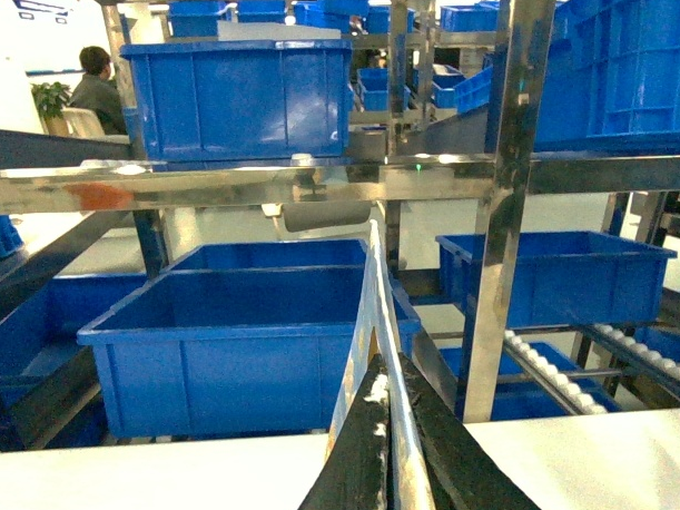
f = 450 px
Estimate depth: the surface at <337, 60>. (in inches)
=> 27.1
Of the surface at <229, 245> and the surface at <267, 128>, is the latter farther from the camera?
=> no
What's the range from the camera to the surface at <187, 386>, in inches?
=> 24.5
